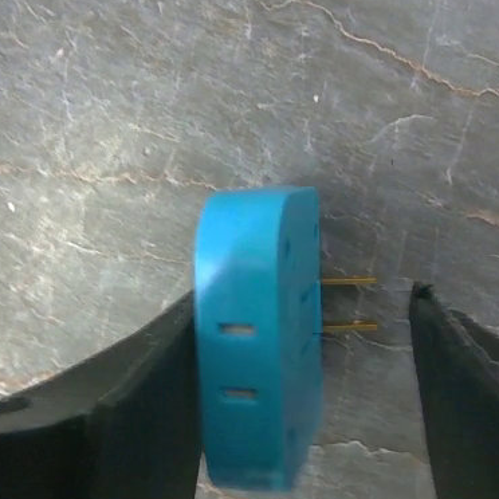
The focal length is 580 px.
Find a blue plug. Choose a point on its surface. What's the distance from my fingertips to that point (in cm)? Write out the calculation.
Where the fingertips would meet: at (314, 296), depth ≈ 15.0 cm
Blue plug: at (258, 319), depth ≈ 11.3 cm
Forward = object depth - fingertip depth = 11.3 - 15.0 = -3.7 cm
Right of the fingertips ≈ -1.0 cm
Down from the fingertips ≈ 0.0 cm
Total distance = √(forward² + right² + down²) = √((-3.7)² + (-1.0)² + 0.0²) = 3.8 cm
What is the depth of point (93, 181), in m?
0.16
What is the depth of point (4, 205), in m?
0.17
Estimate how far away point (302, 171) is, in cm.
16.3
